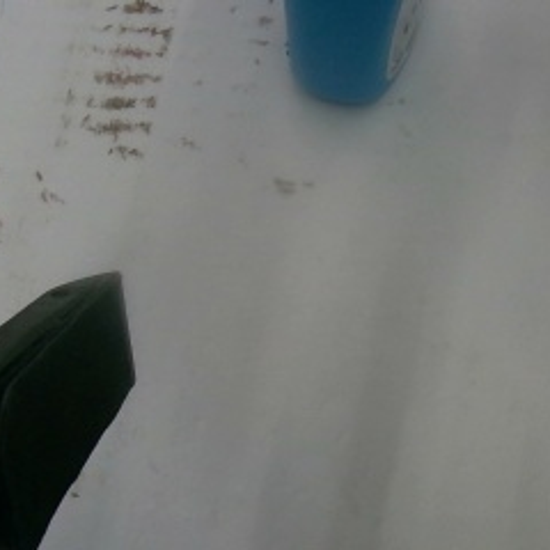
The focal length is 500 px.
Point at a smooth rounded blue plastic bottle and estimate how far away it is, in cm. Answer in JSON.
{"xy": [349, 35], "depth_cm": 16.4}
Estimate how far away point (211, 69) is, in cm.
21.2
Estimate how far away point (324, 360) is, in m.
0.194
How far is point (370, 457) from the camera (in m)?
0.189
